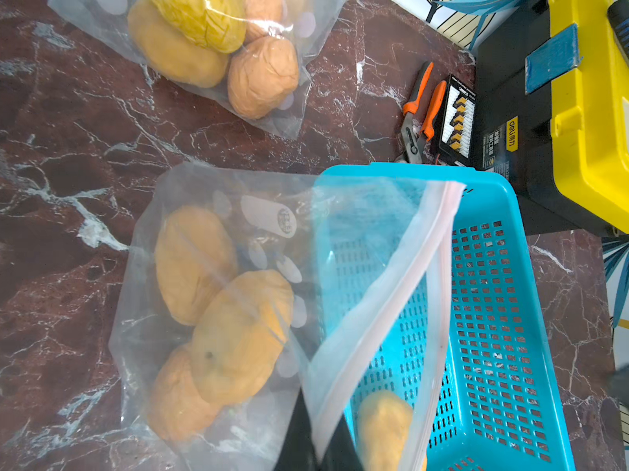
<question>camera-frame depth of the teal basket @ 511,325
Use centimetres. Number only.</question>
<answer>31.1</answer>
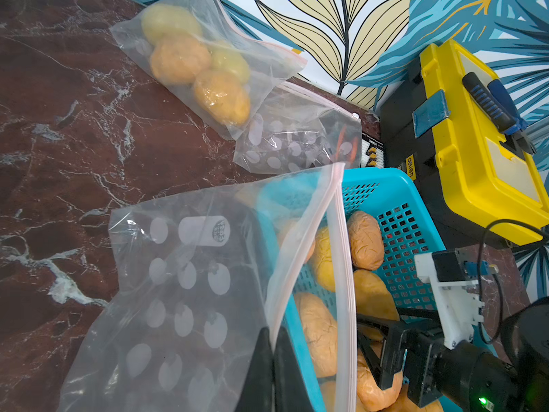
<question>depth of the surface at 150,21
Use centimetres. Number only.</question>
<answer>33.3</answer>
